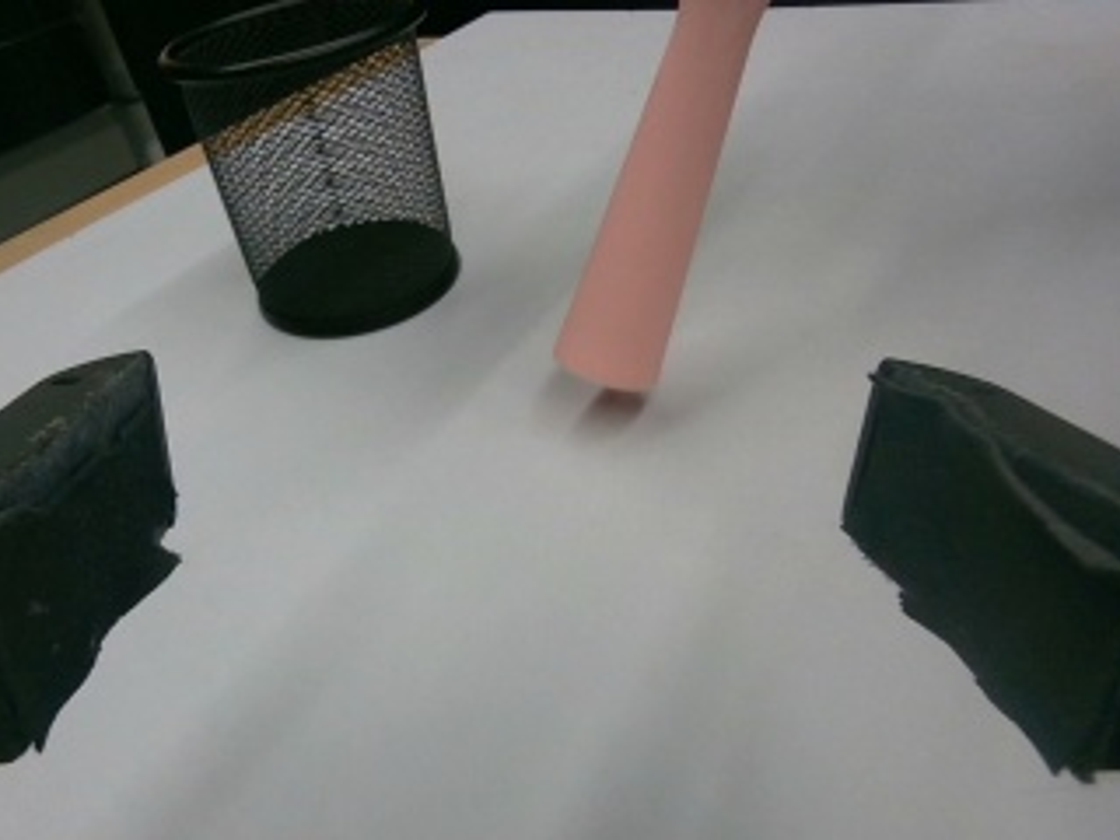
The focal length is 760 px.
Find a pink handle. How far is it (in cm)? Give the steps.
Position in the image: (659, 211)
Opposite edges: (613, 186), (701, 211)
Size in the image = √((701 - 613)² + (211 - 186)²) = 91 px
Physical size ≈ 2.5 cm
Distance from the camera = focal length · physical size / size in the image = 760 · 2.5 / 91 = 20.9 cm
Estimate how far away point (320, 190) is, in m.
0.256
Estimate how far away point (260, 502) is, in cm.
22.3
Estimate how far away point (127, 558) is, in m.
0.084
